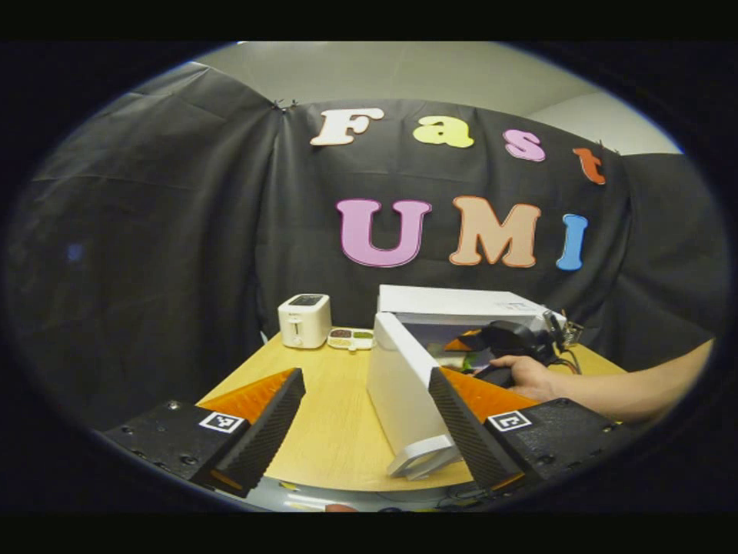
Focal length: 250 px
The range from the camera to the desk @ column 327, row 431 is 0.371 metres.
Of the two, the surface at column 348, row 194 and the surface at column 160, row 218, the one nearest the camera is the surface at column 160, row 218.
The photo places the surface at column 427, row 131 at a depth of 0.688 metres.
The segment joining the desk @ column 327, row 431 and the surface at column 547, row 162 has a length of 1.203 metres.
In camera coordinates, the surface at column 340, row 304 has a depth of 0.834 metres.
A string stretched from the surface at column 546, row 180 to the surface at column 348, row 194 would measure 0.765 metres.
